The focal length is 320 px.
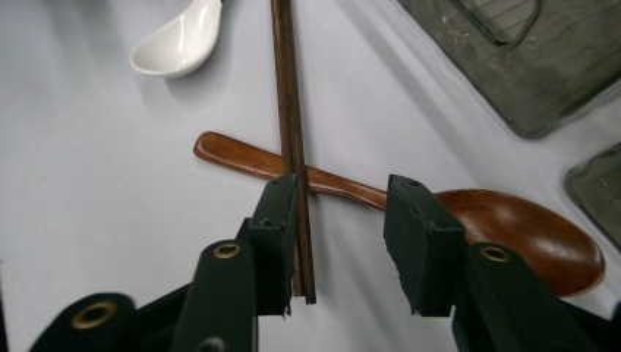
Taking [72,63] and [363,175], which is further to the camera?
[72,63]

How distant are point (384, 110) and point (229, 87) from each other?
90 millimetres

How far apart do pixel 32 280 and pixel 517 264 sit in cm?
20.7

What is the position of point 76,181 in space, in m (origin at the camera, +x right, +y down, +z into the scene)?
(-0.130, 0.003, 0.176)

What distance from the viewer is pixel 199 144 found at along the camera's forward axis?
0.17m

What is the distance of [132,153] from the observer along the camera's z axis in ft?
0.58

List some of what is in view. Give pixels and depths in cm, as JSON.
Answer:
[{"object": "chopsticks", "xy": [292, 147], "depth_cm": 15.8}, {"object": "spoon", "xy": [513, 226], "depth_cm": 12.5}]

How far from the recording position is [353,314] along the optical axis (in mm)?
135

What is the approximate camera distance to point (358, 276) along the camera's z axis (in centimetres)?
14.0

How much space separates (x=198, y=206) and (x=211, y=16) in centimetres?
11.4

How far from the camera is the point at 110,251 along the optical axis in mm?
159

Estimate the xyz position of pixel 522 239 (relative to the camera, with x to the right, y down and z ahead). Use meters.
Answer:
(0.083, 0.025, 0.124)

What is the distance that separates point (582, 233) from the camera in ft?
0.40

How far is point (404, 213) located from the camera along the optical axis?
0.08m

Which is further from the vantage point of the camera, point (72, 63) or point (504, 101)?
point (72, 63)

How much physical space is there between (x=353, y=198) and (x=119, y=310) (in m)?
0.10

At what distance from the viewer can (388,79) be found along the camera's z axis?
0.570ft
